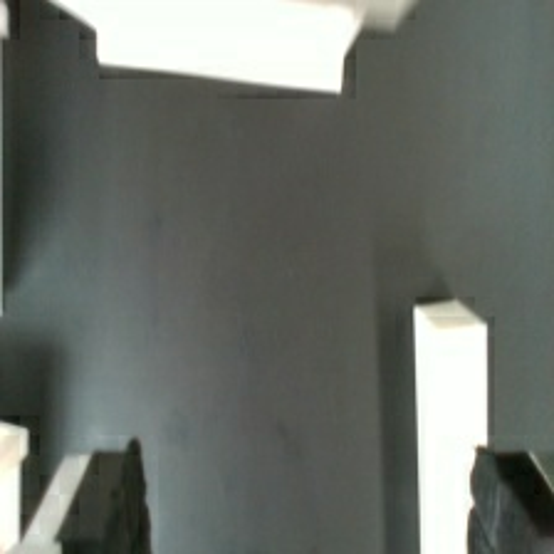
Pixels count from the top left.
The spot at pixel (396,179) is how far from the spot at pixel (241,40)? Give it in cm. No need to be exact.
8 cm
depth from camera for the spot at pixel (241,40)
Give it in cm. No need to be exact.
18 cm
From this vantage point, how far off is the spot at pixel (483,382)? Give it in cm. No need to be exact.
17 cm
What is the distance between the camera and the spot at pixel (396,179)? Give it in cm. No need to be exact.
19 cm
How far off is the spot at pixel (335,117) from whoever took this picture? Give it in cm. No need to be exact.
19 cm
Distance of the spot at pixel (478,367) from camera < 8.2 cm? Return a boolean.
False
